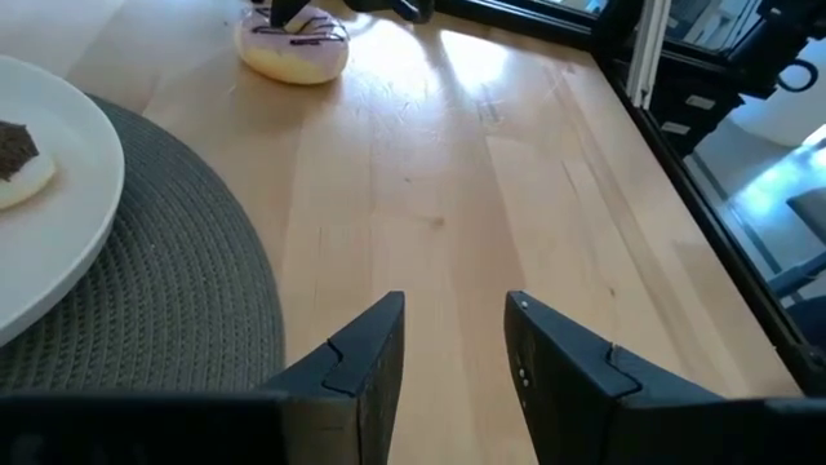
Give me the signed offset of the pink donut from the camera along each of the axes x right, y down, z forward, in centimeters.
[-8.4, -12.9, 30.0]
